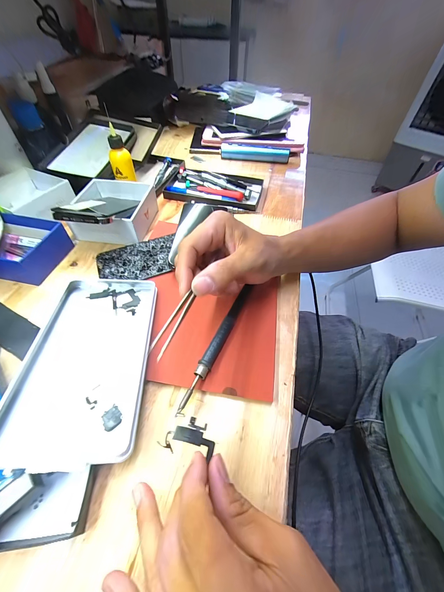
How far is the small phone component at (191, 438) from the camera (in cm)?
17.0
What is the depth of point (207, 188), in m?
0.442
